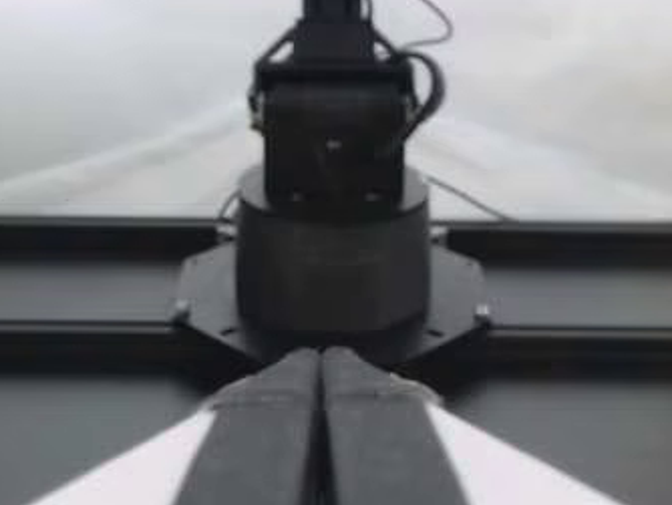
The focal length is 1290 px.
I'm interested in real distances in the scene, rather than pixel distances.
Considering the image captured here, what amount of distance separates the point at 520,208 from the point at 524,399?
27.3cm

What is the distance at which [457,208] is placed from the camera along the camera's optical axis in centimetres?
99.4

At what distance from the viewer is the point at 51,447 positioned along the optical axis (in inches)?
27.77

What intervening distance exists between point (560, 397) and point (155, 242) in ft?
1.12

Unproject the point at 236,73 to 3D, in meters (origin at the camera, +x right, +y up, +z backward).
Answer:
(-0.075, 0.135, -0.980)

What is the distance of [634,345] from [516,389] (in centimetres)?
8.4

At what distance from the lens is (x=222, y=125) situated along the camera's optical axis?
999mm

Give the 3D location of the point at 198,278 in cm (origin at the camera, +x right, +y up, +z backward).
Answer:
(-9.2, -1.7, -85.4)

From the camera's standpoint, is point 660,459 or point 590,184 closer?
point 660,459

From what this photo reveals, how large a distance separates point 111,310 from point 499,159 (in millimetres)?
318

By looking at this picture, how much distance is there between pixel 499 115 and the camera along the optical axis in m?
0.97

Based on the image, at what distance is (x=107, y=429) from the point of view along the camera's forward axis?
2.373ft

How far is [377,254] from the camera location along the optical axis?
0.74m

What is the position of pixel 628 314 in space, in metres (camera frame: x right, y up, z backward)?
(0.193, -0.041, -0.848)

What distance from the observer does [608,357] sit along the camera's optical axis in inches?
30.95

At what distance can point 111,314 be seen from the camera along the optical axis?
2.802 ft

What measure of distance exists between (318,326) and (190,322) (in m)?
0.09

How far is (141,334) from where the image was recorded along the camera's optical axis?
0.81 m

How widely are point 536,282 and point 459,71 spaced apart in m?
0.17
